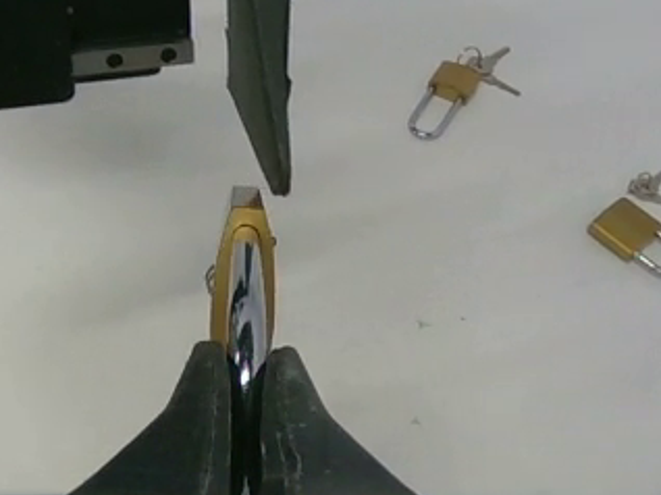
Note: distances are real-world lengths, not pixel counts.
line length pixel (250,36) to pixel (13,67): 3.4 inches
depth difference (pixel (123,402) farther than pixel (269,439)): 12.6 inches
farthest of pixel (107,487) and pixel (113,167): pixel (113,167)
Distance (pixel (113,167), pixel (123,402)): 6.8 inches
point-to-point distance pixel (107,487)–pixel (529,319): 16.6 inches
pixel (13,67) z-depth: 10.8 inches
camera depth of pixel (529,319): 18.9 inches
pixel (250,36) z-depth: 10.1 inches
